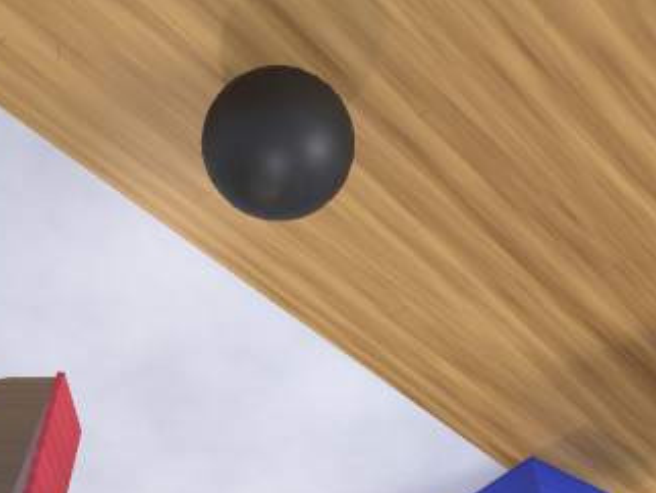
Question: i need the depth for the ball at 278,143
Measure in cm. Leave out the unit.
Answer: 19.7

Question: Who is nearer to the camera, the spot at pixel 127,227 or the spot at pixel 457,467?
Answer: spot at pixel 127,227

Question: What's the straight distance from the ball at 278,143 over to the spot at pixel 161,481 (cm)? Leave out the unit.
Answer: 18.7

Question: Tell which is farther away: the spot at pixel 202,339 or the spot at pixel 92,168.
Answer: spot at pixel 202,339

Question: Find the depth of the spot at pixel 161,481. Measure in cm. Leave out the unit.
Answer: 33.7

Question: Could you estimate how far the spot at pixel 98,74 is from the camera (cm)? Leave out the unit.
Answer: 22.3

